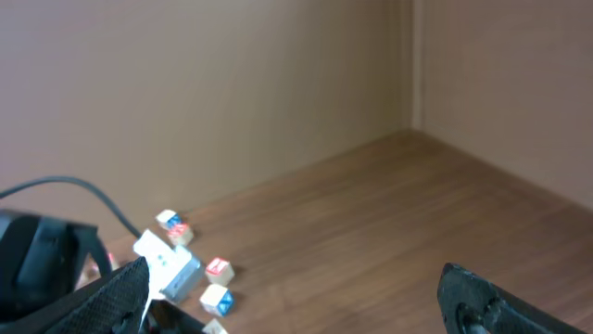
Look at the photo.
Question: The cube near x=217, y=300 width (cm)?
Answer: 4.3 centimeters

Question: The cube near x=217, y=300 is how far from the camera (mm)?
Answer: 428 millimeters

